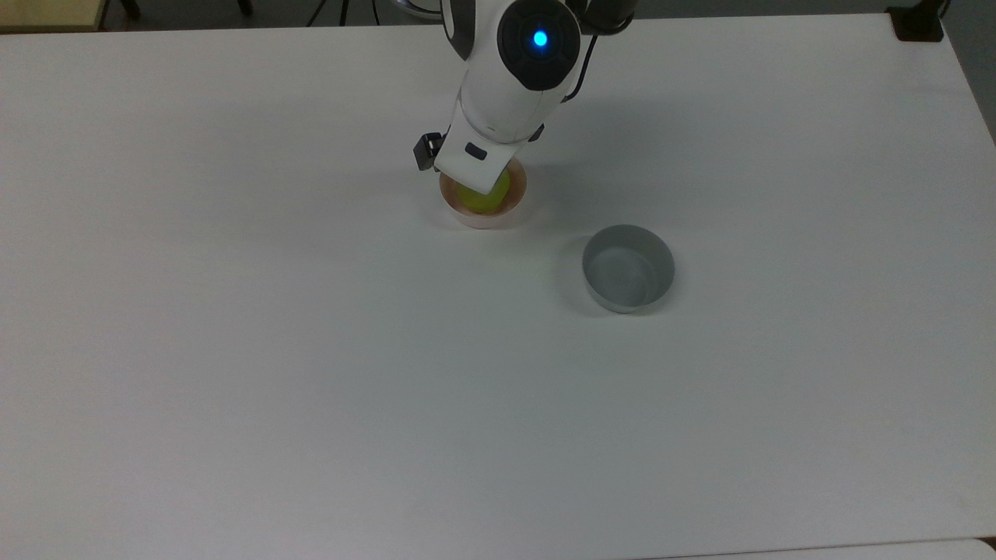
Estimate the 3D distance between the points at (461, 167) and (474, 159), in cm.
1.5
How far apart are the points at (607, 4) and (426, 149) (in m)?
0.263
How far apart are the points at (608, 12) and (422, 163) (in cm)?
28.3
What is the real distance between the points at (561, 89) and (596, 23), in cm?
10.2
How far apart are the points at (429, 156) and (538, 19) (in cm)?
26.7
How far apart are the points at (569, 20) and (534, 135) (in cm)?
27.5
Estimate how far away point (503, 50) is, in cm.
54.1
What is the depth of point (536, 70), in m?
0.547
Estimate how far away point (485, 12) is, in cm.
56.5
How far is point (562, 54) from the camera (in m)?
0.550
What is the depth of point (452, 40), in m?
0.617
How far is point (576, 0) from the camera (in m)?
0.603
